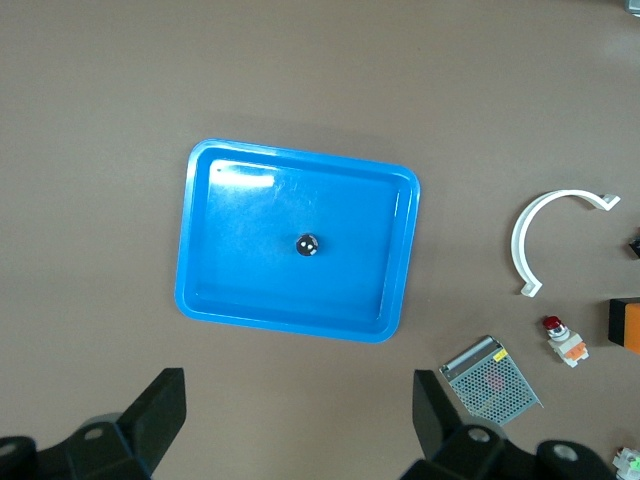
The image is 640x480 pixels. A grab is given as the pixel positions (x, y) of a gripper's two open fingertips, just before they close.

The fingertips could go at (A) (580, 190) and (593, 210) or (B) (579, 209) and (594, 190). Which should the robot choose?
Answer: B

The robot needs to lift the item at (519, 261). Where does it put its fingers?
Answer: [[514, 206], [534, 223]]

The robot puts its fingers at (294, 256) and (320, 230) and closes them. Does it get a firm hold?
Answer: Yes

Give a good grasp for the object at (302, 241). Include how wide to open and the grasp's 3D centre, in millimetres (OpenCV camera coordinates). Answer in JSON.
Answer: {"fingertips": [[290, 242], [324, 245]], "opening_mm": 51, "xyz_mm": [-23, -1, 570]}

